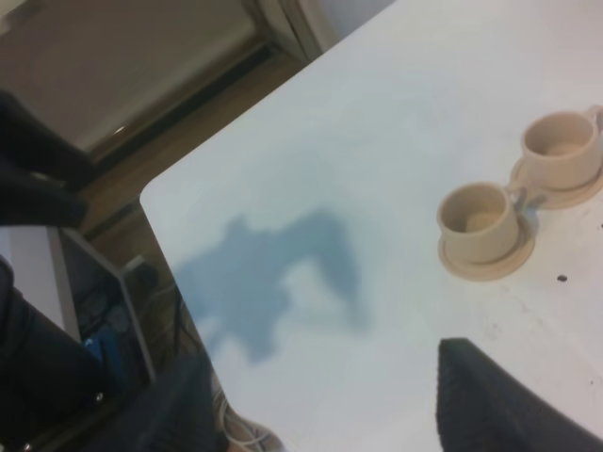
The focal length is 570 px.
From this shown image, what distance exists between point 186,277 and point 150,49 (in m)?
2.12

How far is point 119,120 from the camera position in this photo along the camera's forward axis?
8.741 feet

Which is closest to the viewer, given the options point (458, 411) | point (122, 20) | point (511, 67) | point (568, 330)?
point (458, 411)

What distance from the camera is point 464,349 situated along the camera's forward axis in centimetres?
10.9

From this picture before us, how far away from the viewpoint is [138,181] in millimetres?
2559

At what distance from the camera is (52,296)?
49.47 inches

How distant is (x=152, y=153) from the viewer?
2.66 m

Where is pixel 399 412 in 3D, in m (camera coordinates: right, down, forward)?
(0.069, 0.134, 0.416)

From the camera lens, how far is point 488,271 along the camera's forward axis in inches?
17.77

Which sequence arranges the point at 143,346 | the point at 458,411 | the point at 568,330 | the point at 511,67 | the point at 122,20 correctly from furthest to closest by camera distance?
the point at 122,20 > the point at 143,346 > the point at 511,67 > the point at 568,330 > the point at 458,411

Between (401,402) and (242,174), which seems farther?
(242,174)

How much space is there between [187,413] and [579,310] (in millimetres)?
378

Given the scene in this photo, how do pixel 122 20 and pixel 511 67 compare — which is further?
pixel 122 20

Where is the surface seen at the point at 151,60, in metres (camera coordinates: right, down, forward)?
(-0.667, -0.728, 2.530)

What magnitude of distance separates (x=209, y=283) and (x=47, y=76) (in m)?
2.16

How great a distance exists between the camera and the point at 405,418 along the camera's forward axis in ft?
1.35

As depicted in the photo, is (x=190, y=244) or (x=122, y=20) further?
(x=122, y=20)

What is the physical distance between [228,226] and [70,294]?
0.83 meters

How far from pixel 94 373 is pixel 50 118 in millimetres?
2299

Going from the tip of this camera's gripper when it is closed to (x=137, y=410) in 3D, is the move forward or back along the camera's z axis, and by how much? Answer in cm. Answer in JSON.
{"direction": "back", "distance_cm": 2.8}

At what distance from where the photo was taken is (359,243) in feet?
1.77

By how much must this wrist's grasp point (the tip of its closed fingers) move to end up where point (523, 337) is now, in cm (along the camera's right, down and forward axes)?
(15.4, 4.9, 29.1)

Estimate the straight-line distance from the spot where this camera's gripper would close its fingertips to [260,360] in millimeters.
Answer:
392

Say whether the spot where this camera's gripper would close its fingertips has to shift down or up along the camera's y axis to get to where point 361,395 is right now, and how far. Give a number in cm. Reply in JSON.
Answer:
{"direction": "down", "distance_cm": 9.8}

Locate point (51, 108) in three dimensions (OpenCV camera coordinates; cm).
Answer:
(-109.0, -51.1, 250.3)

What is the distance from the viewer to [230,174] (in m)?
0.70

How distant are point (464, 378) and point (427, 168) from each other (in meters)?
0.48
